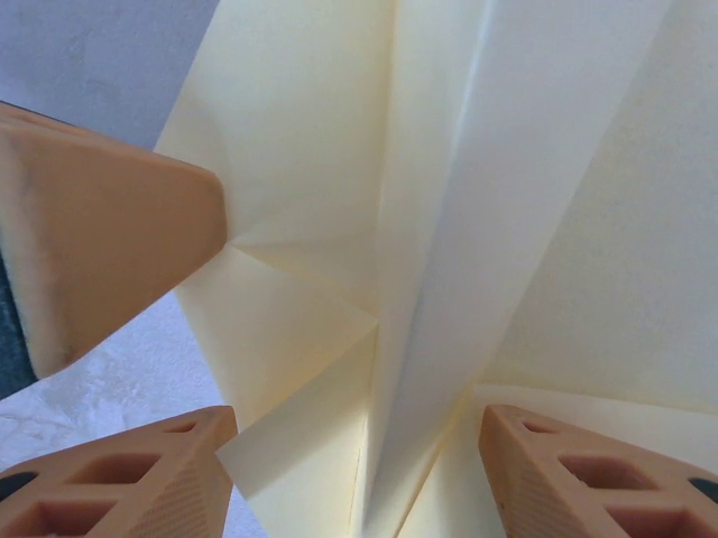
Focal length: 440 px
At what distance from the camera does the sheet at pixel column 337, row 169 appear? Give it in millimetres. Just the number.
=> 110
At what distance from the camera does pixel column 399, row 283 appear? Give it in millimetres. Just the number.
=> 106
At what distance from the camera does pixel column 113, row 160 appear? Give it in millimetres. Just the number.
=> 64
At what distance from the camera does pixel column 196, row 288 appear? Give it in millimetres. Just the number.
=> 131
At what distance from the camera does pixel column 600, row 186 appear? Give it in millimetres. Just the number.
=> 87
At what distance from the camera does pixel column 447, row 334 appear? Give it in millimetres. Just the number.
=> 102
